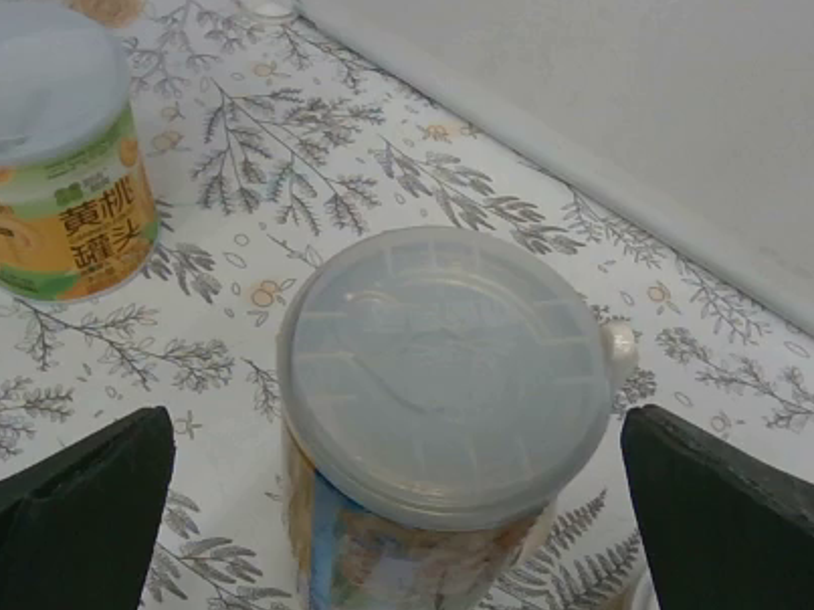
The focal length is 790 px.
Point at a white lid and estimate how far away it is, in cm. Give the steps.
Pixel: (447, 388)
Edges: (281, 378), (606, 378)
Apparent size = 606 - 281 = 325 px
Actual size ≈ 6.3 cm
Distance = focal length · actual size / apparent size = 790 · 6.3 / 325 = 15.3 cm
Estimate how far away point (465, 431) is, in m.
0.145
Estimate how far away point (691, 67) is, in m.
0.297
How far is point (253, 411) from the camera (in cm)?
29.9
